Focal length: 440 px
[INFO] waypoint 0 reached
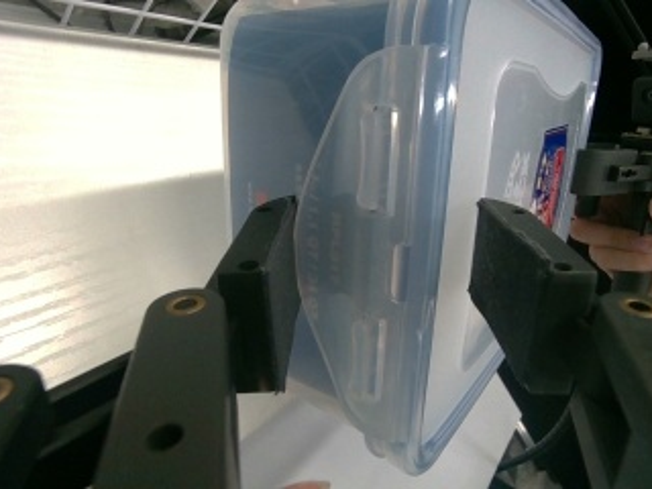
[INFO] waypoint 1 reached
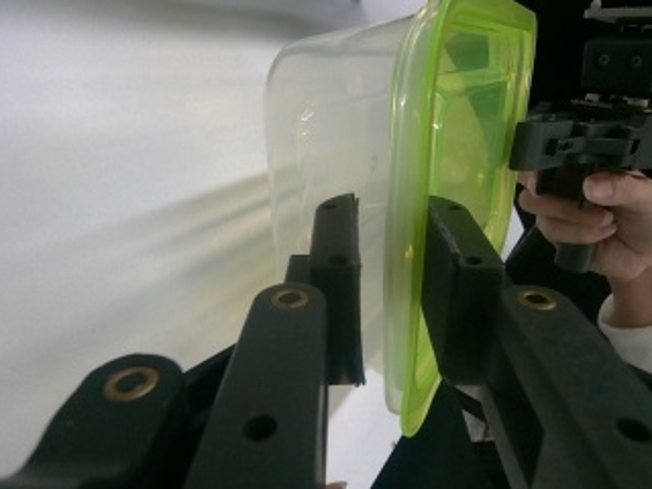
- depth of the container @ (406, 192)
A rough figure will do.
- About 10 centimetres from the camera.
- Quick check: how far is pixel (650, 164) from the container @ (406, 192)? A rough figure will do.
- roughly 20 centimetres
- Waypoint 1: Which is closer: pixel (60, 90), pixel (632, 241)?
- Pixel (60, 90) is in front.
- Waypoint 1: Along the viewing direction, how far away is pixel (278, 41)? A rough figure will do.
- Approximately 25 centimetres.
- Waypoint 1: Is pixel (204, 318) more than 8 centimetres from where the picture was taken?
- Yes.
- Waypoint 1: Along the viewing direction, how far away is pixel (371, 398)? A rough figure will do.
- 22 centimetres from the camera.
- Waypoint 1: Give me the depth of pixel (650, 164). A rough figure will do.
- Its depth is about 23 centimetres.
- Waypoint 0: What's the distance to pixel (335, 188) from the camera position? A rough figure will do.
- About 13 centimetres.
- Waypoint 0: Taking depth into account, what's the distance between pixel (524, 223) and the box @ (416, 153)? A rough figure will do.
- That's roughly 3 centimetres.
